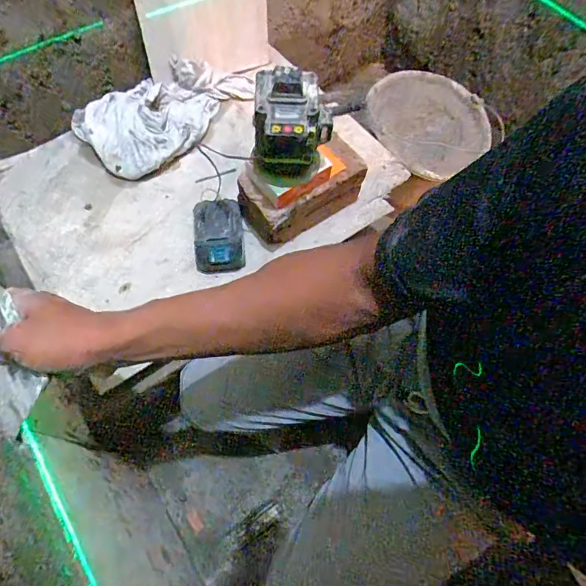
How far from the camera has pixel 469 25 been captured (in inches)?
36.68

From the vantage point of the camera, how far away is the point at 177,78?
0.760 m

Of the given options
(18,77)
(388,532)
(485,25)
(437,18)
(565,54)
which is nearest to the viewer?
(388,532)

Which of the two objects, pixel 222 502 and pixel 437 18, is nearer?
pixel 222 502

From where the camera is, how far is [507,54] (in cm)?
86.6

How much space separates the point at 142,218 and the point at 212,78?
0.314 meters

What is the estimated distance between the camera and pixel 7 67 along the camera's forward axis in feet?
2.103

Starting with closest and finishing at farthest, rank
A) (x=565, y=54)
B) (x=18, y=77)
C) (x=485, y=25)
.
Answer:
(x=18, y=77), (x=565, y=54), (x=485, y=25)

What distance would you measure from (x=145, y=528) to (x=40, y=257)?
1.430ft

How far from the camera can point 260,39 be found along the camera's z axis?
0.856 metres

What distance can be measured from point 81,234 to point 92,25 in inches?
13.28

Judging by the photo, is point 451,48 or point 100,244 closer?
point 100,244

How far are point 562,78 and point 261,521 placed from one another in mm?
1021

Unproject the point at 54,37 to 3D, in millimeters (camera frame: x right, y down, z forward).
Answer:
(-378, -406, 655)

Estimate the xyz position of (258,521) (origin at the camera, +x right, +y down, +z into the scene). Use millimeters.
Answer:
(-62, 410, 738)

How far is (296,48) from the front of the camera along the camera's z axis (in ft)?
3.382

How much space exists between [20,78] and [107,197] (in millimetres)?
221

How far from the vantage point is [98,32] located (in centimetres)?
67.8

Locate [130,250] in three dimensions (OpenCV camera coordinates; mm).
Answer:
(-260, -69, 659)

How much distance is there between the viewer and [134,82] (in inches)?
30.26

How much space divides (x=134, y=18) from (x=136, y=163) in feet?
0.783

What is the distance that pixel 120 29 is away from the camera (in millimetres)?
692

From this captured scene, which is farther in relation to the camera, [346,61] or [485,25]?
[346,61]
